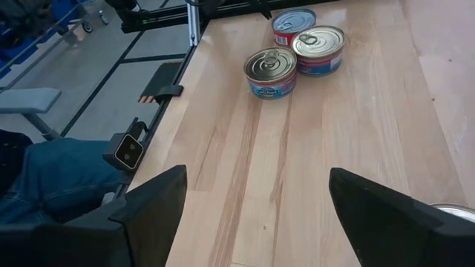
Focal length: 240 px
offset fingertips→the plain-lidded tin located at 269,66, gripper frame, all three axes
(Unit: mm) Use a full sentence.
Relative to the gripper's fingertips, the plain-lidded tin located at 269,66 is positioned 39 mm right, 23 mm up and 302 mm forward.
